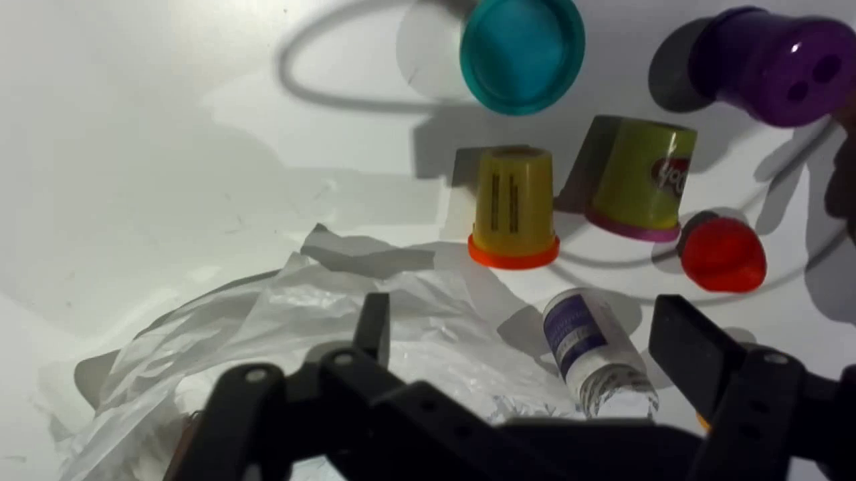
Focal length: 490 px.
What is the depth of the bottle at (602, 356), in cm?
28.6
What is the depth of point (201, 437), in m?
0.089
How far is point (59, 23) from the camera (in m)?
0.229
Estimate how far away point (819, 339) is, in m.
0.372
